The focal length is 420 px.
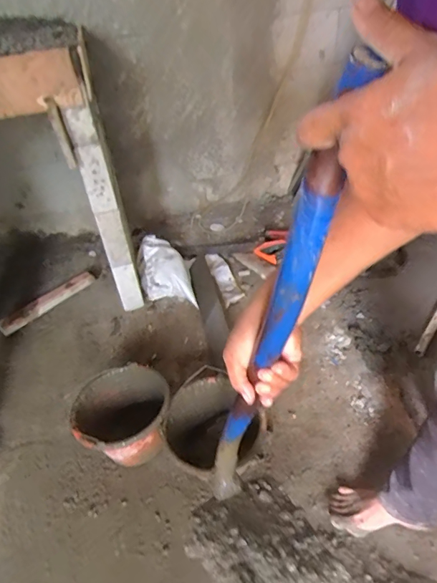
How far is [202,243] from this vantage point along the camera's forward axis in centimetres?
170.8

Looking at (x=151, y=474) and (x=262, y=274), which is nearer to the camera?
(x=151, y=474)

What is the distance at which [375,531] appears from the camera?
2.868 ft

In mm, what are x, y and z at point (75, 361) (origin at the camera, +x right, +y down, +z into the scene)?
(-447, 218, 1306)

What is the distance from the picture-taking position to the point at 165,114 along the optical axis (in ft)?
5.28

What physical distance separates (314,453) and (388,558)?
0.26m

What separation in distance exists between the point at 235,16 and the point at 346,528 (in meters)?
1.53

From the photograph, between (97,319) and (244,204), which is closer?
(97,319)

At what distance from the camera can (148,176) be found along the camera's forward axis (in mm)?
1736

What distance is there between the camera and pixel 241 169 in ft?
5.72

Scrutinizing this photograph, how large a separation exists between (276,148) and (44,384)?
1.29 meters

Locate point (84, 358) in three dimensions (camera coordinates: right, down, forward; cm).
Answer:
(-42.1, 21.1, 131.8)

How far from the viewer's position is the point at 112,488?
3.255 feet

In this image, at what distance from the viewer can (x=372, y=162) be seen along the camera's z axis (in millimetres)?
233

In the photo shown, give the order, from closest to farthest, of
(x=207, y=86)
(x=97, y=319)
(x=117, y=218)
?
(x=117, y=218) < (x=97, y=319) < (x=207, y=86)

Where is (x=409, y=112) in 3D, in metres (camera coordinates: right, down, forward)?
(0.098, -0.091, 0.213)

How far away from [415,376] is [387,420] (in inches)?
6.71

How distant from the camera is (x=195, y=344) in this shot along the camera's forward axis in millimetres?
1311

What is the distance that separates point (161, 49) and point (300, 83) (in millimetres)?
541

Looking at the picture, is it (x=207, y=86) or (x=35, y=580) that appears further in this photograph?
(x=207, y=86)

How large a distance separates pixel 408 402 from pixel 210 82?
130.5 cm

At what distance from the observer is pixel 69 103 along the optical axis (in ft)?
3.25

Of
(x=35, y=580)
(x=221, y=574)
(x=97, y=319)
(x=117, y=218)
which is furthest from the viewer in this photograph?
(x=97, y=319)
